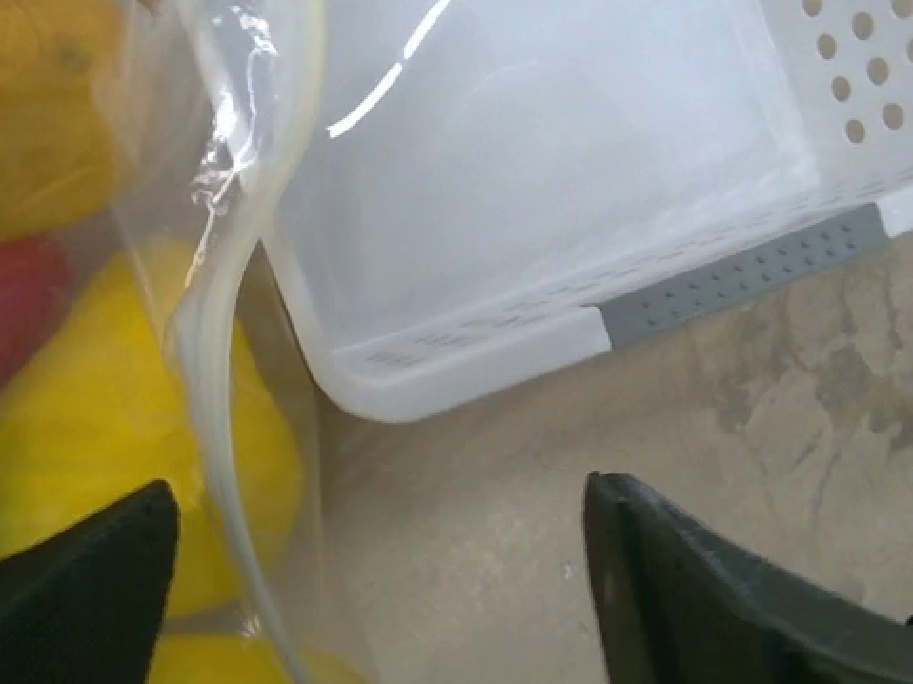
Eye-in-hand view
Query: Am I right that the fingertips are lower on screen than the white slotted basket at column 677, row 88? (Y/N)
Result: Y.
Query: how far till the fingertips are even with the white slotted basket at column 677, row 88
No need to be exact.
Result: 7 inches along the approach axis.
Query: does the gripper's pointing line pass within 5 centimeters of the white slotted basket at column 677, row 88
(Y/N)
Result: N.
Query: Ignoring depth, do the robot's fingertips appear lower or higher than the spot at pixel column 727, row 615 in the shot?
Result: In the shot, the robot's fingertips appear higher than the spot at pixel column 727, row 615.
